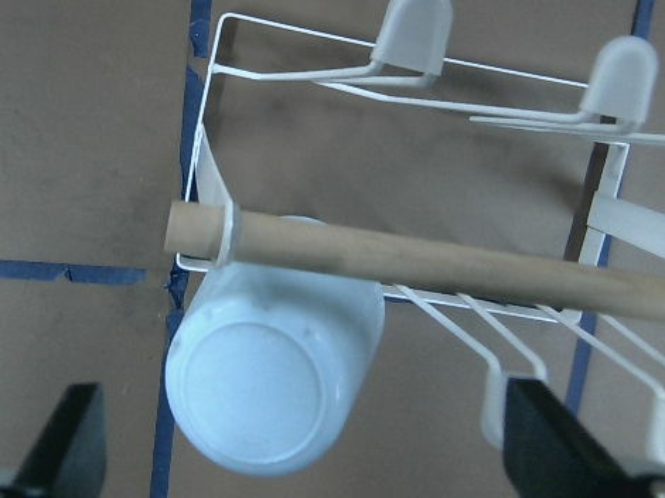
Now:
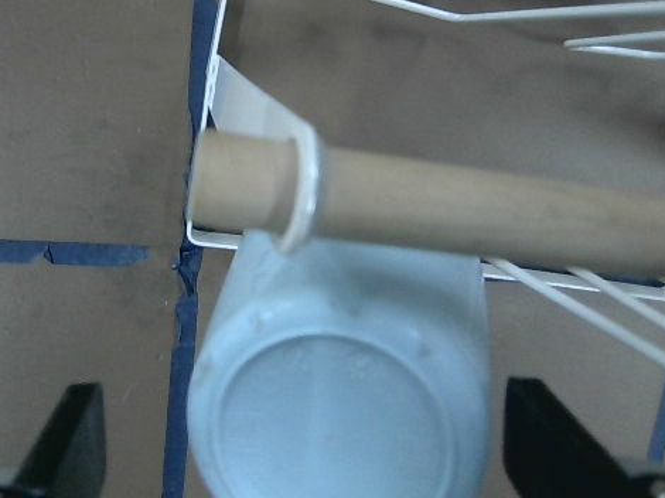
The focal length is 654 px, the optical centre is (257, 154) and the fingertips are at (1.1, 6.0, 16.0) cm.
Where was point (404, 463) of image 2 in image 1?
[297, 402]
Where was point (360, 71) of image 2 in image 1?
[312, 136]
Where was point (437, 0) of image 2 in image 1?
[371, 85]
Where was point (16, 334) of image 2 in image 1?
[40, 337]
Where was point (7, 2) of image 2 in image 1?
[44, 81]
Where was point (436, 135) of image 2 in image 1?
[372, 185]
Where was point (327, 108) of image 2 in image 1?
[287, 163]
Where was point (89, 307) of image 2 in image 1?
[98, 317]
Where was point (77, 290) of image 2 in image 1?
[89, 303]
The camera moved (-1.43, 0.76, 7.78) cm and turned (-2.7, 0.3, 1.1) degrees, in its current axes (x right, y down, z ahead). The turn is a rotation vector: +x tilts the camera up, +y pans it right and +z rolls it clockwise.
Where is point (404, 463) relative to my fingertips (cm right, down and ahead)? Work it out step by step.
Same point in image 1: (297, 402)
Lens distortion: small
Corrected for the turn = (297, 402) rotated by (2.7, -0.3, -1.1) degrees = (297, 367)
Parallax in x = 297 - 404 = -107 px
Pixels from centre = 297 - 257 = 40 px
Depth = (focal length · move right - pixels from centre · move ahead) / parallax = (654 · (-1.43) - 40 · 7.78) / (-107) = (-935.22 - 311.2) / (-107) = -1246.42 / (-107) = 11.6 cm
Right of the camera = (x - centre x) · depth / focal length = (404 - 257) · 11.6 / 654 = 2.6 cm
Down from the camera = (y - centre y) · depth / focal length = (463 - 154) · 11.6 / 654 = 5.5 cm
Offset = (right, down, depth) - fingertips = (2.6, 5.5, 11.6) - (1.1, 6.0, 16.0) = (1.5, -0.5, -4.4) cm
Is that point where the fingertips would close? maybe
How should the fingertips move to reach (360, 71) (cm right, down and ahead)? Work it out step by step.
Same point in image 1: (312, 136)
Lens distortion: small
Corrected for the turn = (312, 136) rotated by (2.7, -0.3, -1.1) degrees = (308, 104)
Parallax in x = 308 - 360 = -52 px
Pixels from centre = 308 - 257 = 51 px
Depth = (focal length · move right - pixels from centre · move ahead) / parallax = (654 · (-1.43) - 51 · 7.78) / (-52) = (-935.22 - 396.78) / (-52) = -1332 / (-52) = 25.6 cm
Right of the camera = (x - centre x) · depth / focal length = (360 - 257) · 25.6 / 654 = 4.0 cm
Down from the camera = (y - centre y) · depth / focal length = (71 - 154) · 25.6 / 654 = -3.2 cm
Offset = (right, down, depth) - fingertips = (4.0, -3.2, 25.6) - (1.1, 6.0, 16.0) = (2.9, -9.2, 9.6) cm
Is that point where the fingertips would close? no
